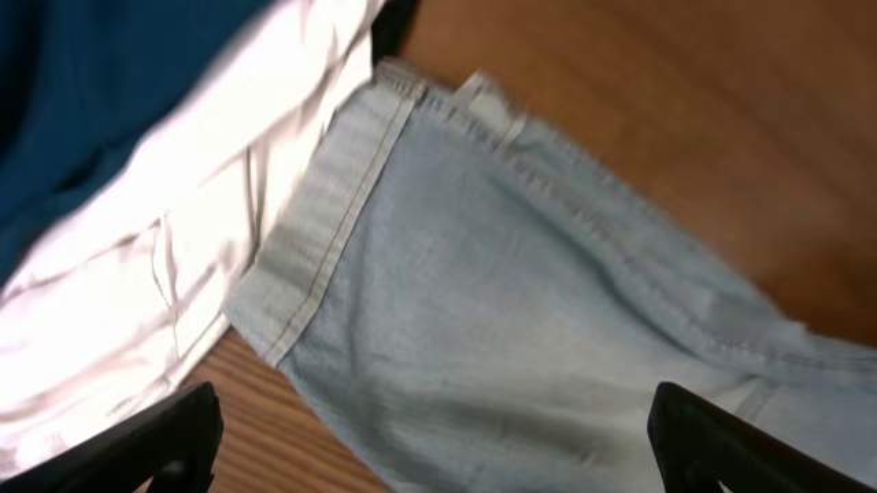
Q: Robot, how far are your fingertips from the white garment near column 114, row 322 in centimetres? Round it. Just the number.
A: 17
